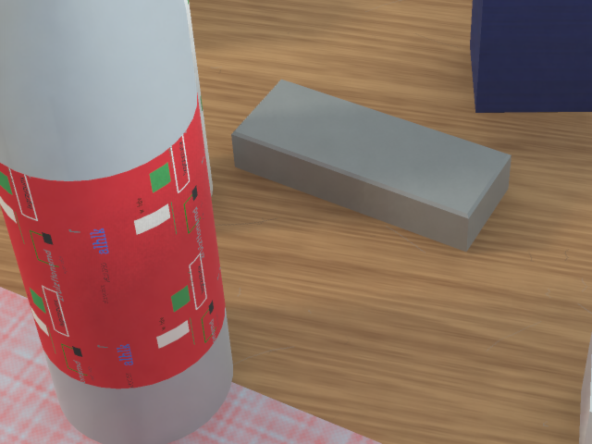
Operator: Does the block at (373,163) lie beyond 1 m of the camera? (Y/N)
Robot: N
Operator: Along the viewing direction, how far away is point (12,86) (m)? Leave out the unit.
Robot: 0.392
Operator: Of point (299,104) and point (61,350), which lies nearer to the camera?
Robot: point (61,350)
